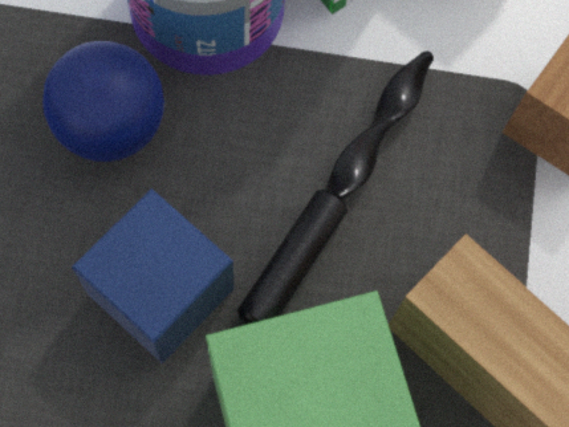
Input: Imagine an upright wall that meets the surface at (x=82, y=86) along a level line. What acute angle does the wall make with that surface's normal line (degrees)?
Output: About 17 deg.
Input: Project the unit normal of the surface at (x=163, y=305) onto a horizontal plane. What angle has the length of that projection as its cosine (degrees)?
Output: About 90 deg.
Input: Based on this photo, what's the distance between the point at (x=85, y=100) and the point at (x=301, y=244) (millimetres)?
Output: About 83 mm.
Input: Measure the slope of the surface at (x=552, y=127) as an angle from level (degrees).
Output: About 90 deg.
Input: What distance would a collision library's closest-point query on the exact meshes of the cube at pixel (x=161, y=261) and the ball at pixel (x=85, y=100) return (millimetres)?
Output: About 20 mm.
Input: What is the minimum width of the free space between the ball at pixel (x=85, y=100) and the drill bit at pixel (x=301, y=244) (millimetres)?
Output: About 55 mm.
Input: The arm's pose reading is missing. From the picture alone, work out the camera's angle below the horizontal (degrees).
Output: About 71 deg.
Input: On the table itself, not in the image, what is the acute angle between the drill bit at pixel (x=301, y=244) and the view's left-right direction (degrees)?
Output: About 58 deg.
